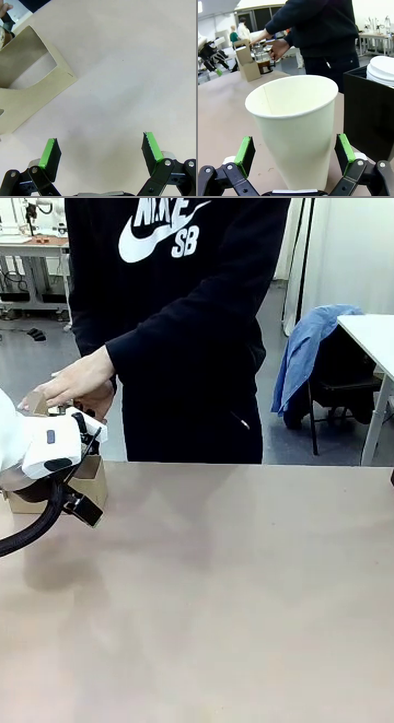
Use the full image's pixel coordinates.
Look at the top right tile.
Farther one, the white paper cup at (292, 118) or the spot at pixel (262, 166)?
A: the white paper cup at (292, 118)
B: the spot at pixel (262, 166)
B
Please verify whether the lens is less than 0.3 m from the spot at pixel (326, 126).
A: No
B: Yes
B
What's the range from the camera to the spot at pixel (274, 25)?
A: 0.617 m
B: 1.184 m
A
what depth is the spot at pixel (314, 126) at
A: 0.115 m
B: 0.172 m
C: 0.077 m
A
